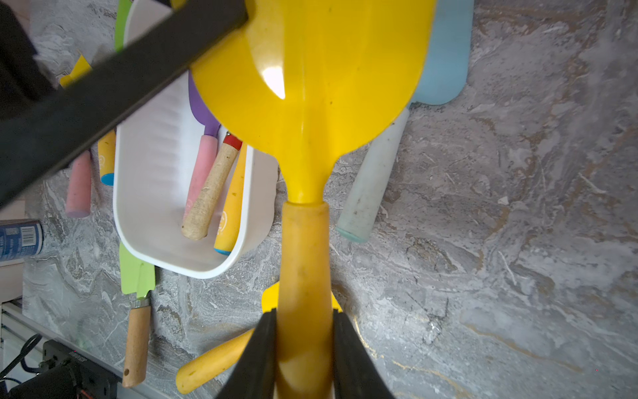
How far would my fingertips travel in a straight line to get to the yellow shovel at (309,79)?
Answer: Around 0.090 meters, I'd say.
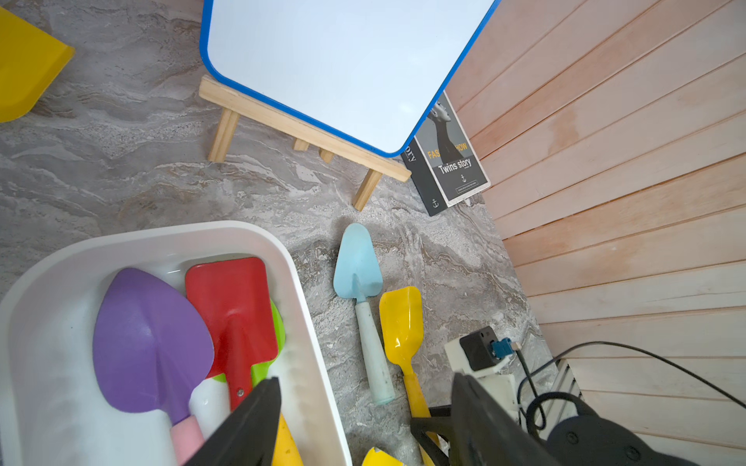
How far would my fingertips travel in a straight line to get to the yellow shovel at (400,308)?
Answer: Around 0.246 meters, I'd say.
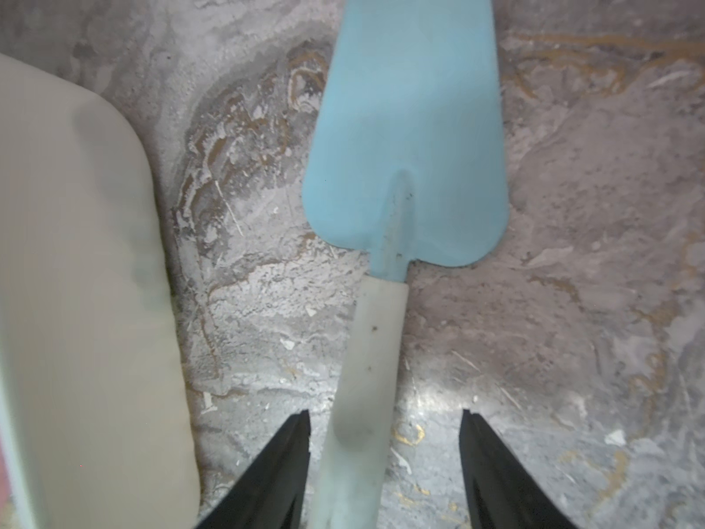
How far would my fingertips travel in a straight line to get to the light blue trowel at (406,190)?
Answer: Around 0.076 meters, I'd say.
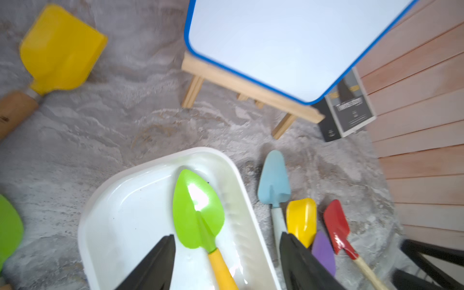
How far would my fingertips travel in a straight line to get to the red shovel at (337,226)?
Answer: Around 0.354 meters, I'd say.
